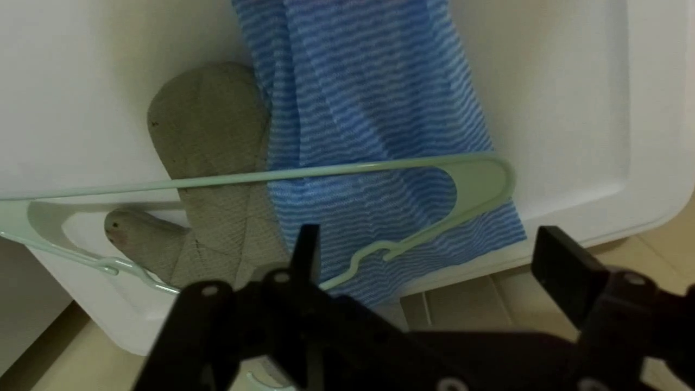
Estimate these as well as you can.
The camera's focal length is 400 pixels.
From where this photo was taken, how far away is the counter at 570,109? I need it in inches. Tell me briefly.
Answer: Close to 11.6in.
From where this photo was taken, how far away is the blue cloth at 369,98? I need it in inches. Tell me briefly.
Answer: Close to 10.6in.
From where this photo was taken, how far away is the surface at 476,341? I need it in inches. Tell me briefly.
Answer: Close to 3.6in.
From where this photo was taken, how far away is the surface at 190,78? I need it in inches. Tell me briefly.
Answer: Close to 10.7in.
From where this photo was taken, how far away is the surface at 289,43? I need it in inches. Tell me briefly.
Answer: Close to 9.6in.
